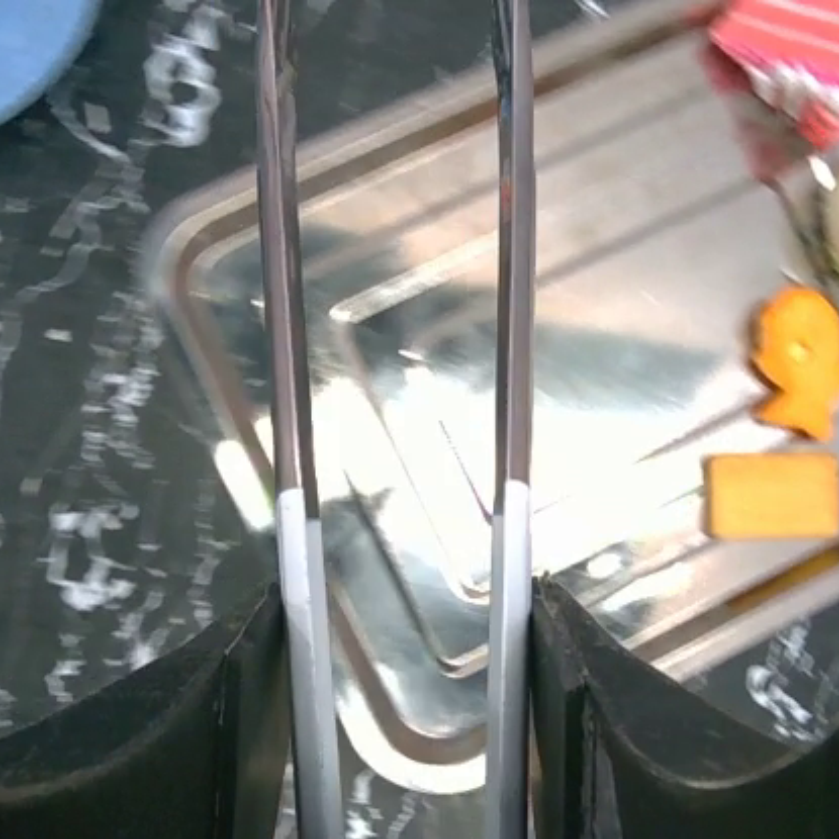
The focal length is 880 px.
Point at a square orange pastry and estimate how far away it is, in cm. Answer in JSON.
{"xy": [771, 494], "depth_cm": 36.2}
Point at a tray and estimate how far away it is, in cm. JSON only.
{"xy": [676, 193], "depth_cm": 36.9}
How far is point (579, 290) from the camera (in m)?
0.365
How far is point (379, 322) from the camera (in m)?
0.357
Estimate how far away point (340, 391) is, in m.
0.356
